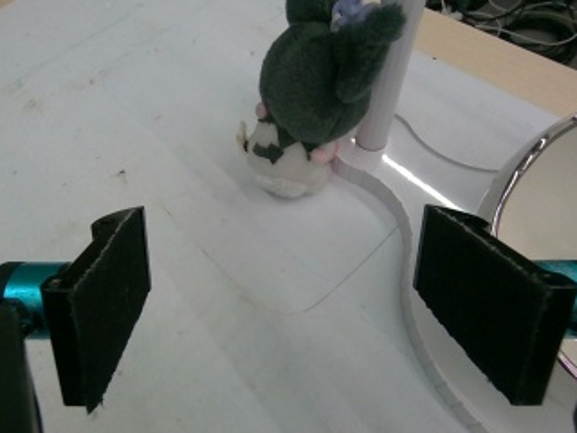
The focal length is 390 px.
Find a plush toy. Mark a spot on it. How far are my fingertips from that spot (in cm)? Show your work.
Where the fingertips would meet: at (272, 238), depth ≈ 11.2 cm
Plush toy: at (325, 58), depth ≈ 18.2 cm
Forward = object depth - fingertip depth = 18.2 - 11.2 = 7.0 cm
Right of the fingertips ≈ 3.0 cm
Down from the fingertips ≈ -8.0 cm
Total distance = √(forward² + right² + down²) = √(7.0² + 3.0² + (-8.0)²) = 11.0 cm
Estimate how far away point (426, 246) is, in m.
0.106
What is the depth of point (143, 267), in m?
0.099
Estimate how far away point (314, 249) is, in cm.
23.9
